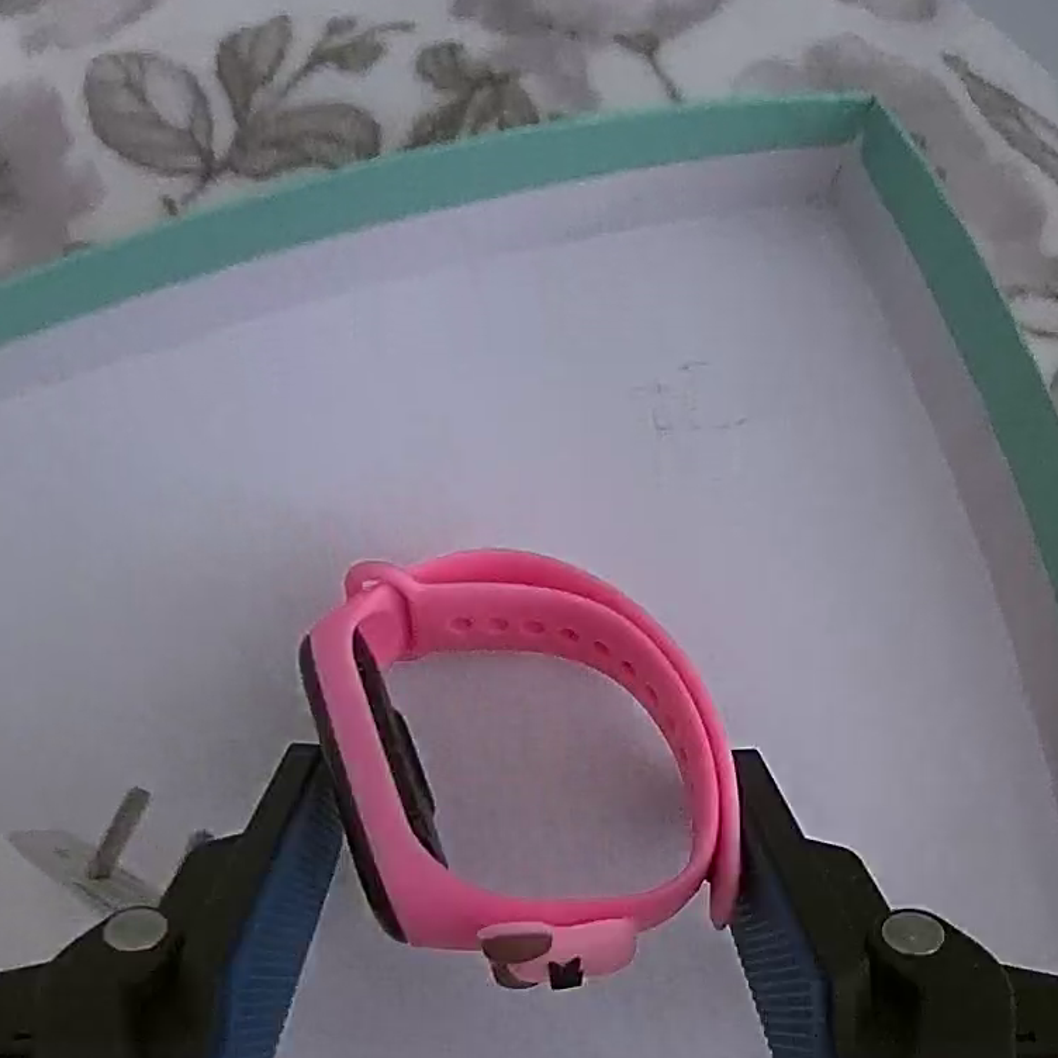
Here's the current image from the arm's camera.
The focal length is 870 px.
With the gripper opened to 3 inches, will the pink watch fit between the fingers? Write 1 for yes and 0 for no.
1
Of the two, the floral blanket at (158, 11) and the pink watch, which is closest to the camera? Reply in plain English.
The pink watch is closer.
